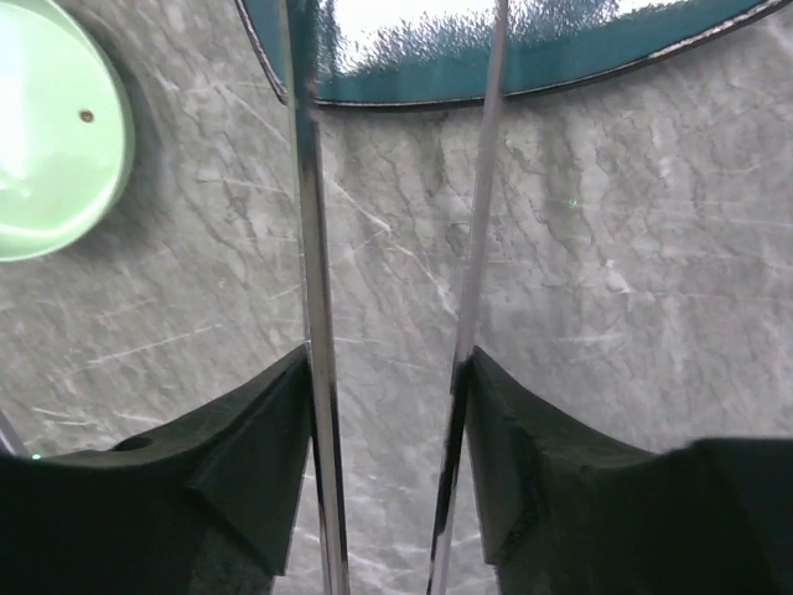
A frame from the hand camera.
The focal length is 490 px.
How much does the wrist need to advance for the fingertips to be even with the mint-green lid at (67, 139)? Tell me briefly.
Approximately 103 millimeters.

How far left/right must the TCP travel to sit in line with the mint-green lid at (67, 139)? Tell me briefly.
Something like 142 millimeters left.

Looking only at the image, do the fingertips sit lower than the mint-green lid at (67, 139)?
Yes.

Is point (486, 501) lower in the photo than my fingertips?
Yes.

